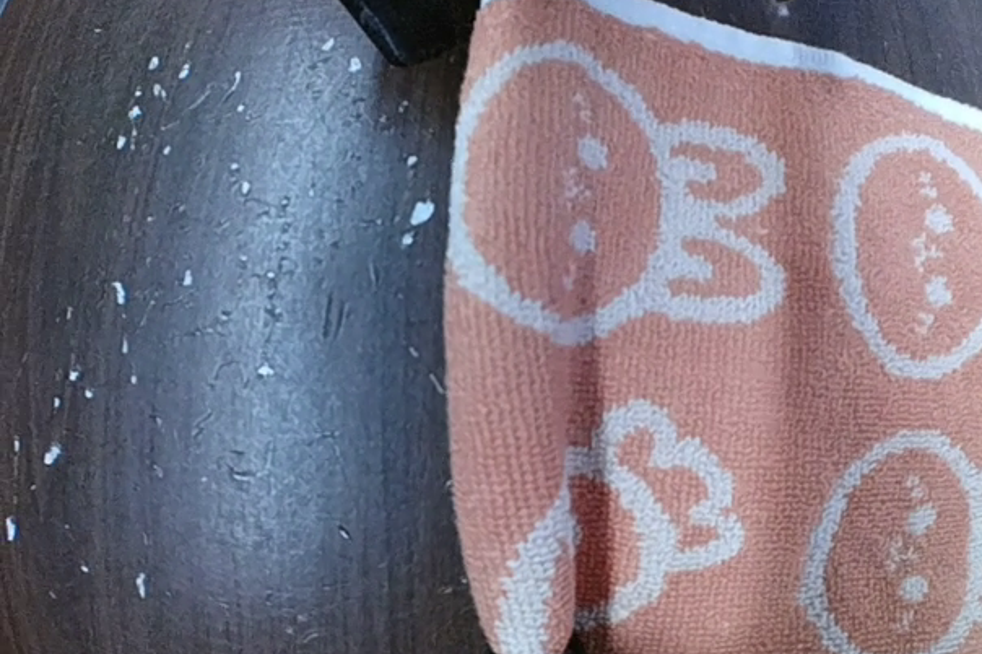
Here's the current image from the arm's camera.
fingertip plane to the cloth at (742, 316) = 2.4 cm
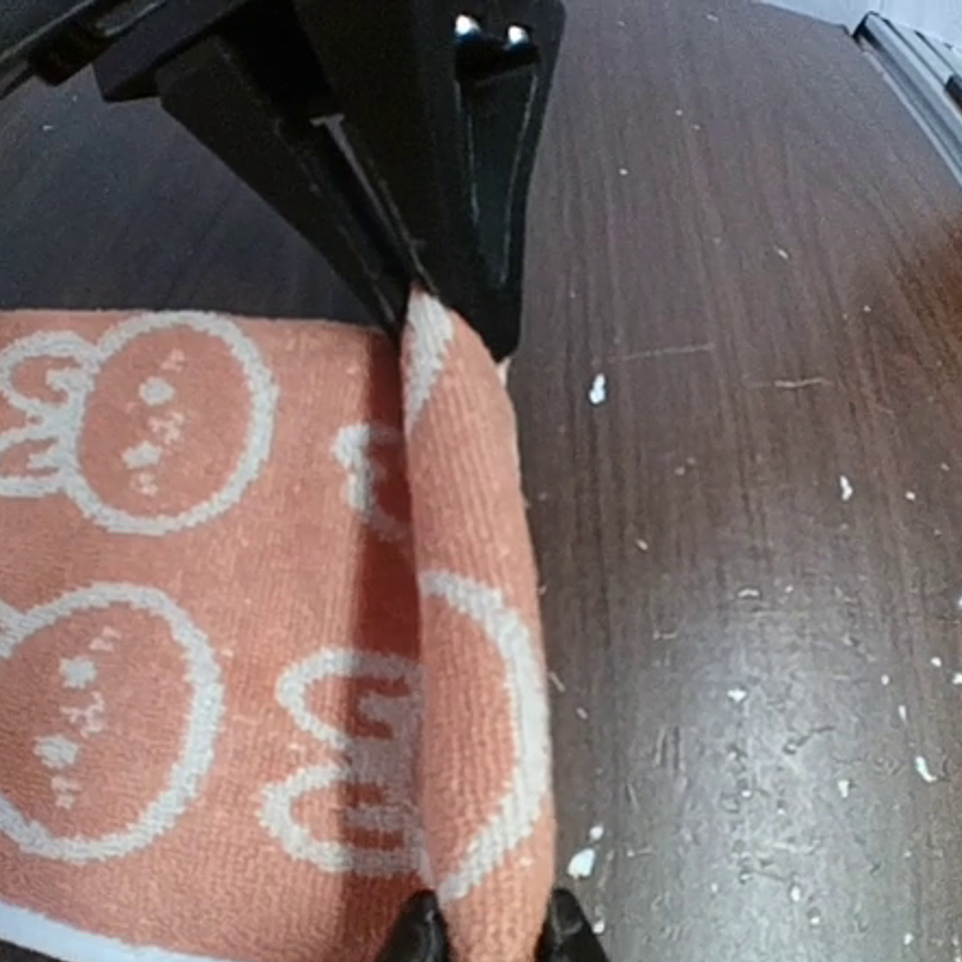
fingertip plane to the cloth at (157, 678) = 3.0 cm
